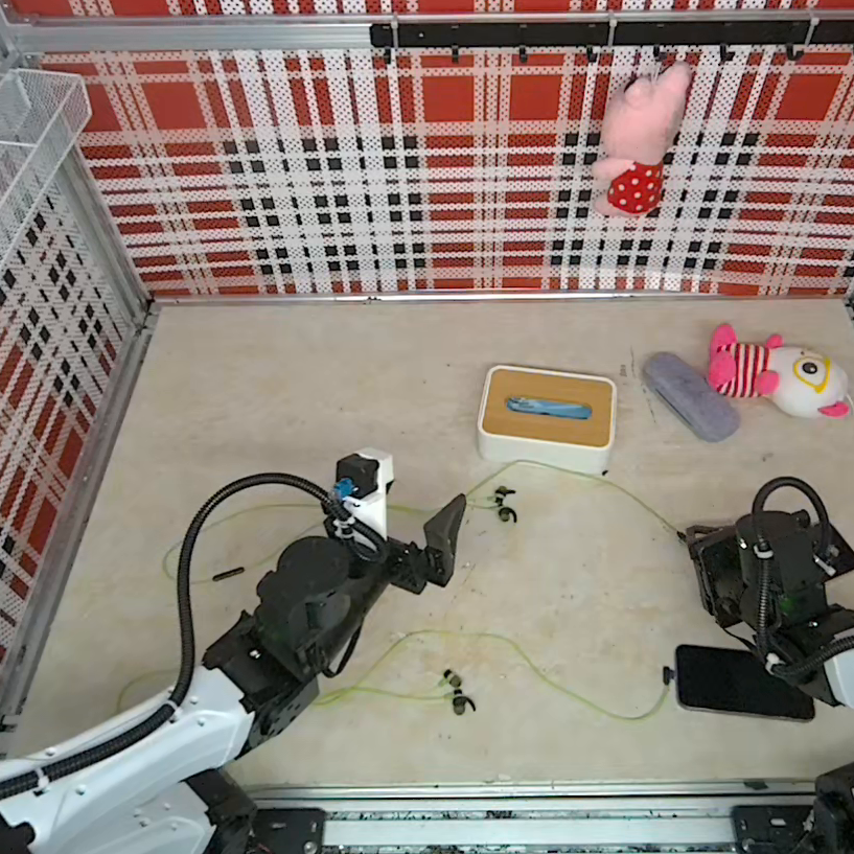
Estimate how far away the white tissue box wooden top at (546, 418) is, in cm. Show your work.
True size ~ 18.6 cm
Edges: (477, 408), (616, 428)
Apparent size = sqrt((616 - 477)**2 + (428 - 408)**2) = 140 px
Focal length ~ 770 px
Distance = focal length * true size / apparent size = 770 * 18.6 / 140 = 102.3 cm
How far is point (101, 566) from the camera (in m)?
0.955
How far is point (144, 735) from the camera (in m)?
0.521
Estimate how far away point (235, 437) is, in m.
1.078
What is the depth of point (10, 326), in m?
0.947
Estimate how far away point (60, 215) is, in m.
1.070
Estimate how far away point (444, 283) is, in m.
1.275
